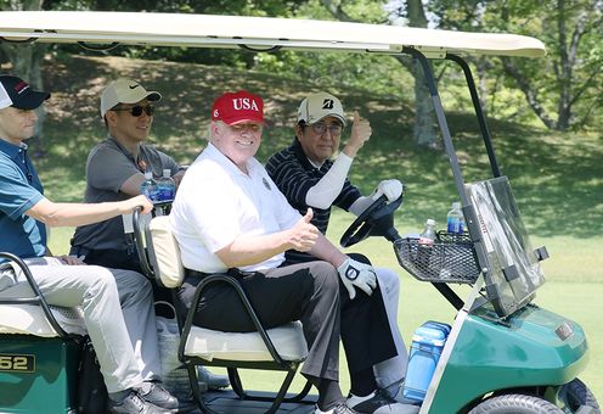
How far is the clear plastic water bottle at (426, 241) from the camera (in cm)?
800.8
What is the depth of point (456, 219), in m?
8.531
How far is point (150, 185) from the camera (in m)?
9.070
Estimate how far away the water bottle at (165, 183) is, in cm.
928.9
